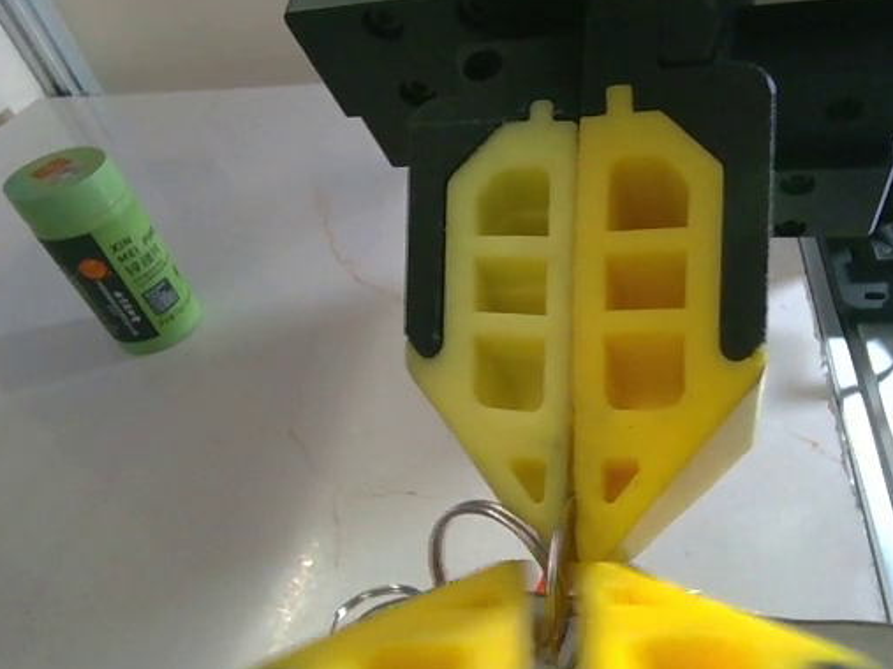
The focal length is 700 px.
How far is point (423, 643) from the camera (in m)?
0.072
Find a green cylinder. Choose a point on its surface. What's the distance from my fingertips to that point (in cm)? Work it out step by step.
Where the fingertips would meet: at (557, 598), depth ≈ 9.4 cm
Green cylinder: at (73, 196), depth ≈ 33.1 cm
Ahead = object depth − fingertip depth = 33.1 − 9.4 = 23.7 cm
Right of the fingertips ≈ -22.9 cm
Down from the fingertips ≈ -10.4 cm
Distance = √(ahead² + right² + down²) = √(23.7² + (-22.9)² + (-10.4)²) = 34.6 cm
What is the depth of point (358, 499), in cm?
31.3
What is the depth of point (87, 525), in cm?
31.8
